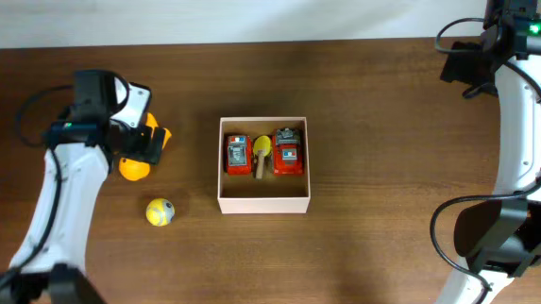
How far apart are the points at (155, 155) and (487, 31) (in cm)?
54.8
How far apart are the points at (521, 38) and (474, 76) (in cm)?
17.8
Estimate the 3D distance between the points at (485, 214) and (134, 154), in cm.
54.3
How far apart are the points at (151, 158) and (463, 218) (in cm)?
50.8
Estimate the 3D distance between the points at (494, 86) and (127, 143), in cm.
60.4
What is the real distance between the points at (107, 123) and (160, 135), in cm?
18.0
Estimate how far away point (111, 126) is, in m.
0.588
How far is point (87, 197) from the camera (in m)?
0.516
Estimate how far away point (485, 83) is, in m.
0.688
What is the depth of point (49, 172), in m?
0.516
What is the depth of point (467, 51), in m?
0.714
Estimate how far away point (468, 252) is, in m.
0.532
